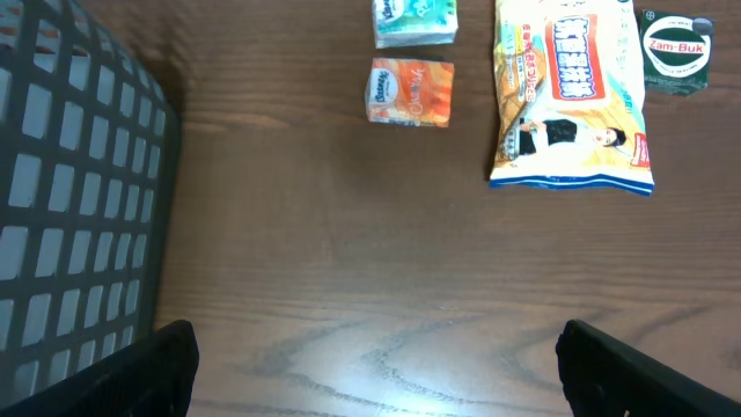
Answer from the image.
To point right at the orange Kleenex pack at (410, 82), I need to shift 3.2 centimeters to the right and 2.7 centimeters up.
In the pointing direction, the distance still to close between the jaws and the orange Kleenex pack at (410, 82) is 27.0 centimeters.
The planar move that aligns the end effector with the small dark green packet at (675, 35) is 26.1 centimeters to the right and 6.5 centimeters up.
From the fingertips, the distance to the mint-green packet at (412, 22) comes to 30.8 centimeters.
Counting only the direction the gripper points, the small dark green packet at (675, 35) is ahead of the jaw tips by 28.5 centimeters.
